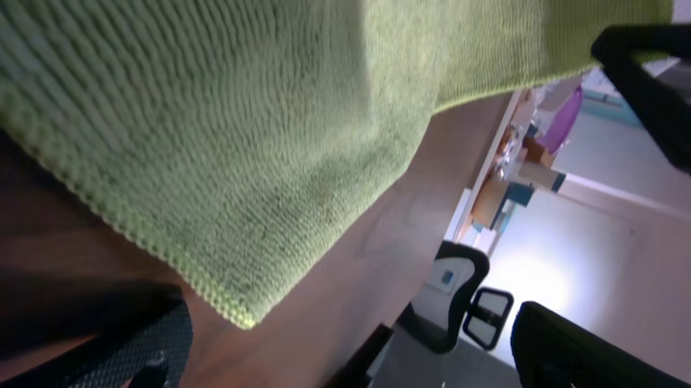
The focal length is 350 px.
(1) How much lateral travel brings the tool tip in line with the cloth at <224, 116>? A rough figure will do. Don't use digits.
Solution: Twenty-nine millimetres to the left
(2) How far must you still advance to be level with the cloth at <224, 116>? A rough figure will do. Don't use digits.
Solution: Twelve millimetres
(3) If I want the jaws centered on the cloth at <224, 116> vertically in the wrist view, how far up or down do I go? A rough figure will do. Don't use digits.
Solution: Fifty-two millimetres up
